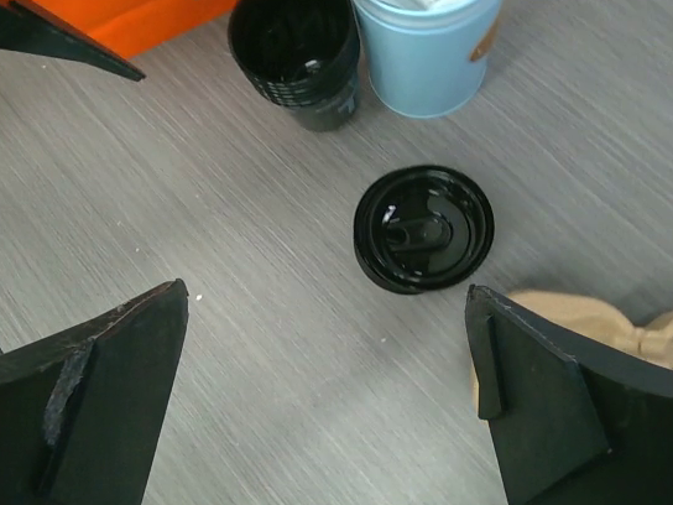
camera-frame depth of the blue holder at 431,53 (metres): 0.329
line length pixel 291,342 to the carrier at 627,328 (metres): 0.259
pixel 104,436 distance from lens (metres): 0.097
